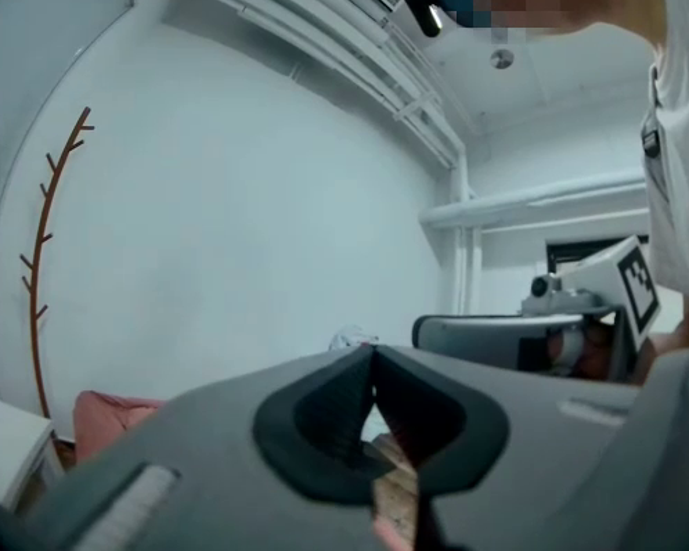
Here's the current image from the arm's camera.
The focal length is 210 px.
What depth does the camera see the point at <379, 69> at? It's 109.1 cm away.
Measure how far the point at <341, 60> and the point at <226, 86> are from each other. It's about 75.4 cm.
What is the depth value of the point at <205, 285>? It's 93.7 cm away.
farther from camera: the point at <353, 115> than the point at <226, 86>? Yes
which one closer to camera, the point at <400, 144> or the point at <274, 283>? The point at <274, 283> is the nearer one.
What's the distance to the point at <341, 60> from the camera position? Close to 94.5 cm.
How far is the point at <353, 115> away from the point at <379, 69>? Just about 41.8 cm.
